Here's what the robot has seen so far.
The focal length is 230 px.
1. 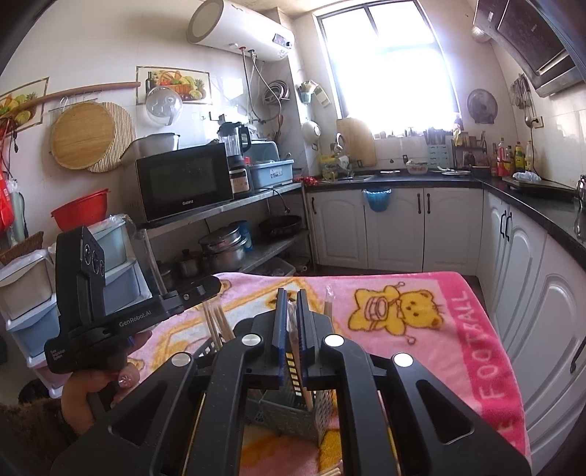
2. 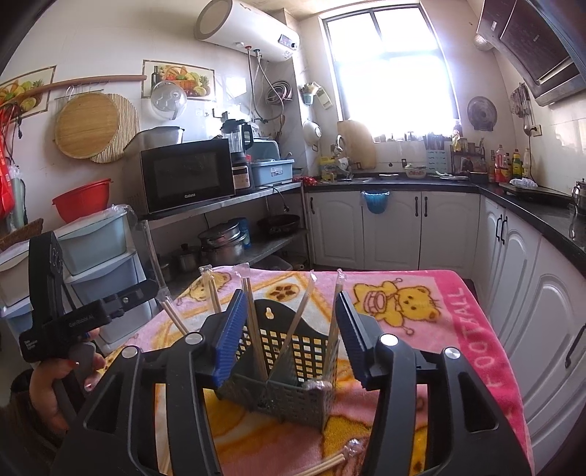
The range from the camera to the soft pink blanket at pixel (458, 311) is 37.2cm.
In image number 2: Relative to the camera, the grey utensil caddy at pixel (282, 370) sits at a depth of 24.1cm.
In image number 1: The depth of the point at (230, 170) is 113.6cm.
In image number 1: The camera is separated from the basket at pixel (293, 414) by 18.2cm.
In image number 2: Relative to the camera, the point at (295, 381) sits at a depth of 28.1cm.
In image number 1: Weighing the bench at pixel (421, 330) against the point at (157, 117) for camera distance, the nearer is the bench at pixel (421, 330).
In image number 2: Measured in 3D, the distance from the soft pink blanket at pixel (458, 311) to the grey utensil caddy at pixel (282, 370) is 39.7cm.
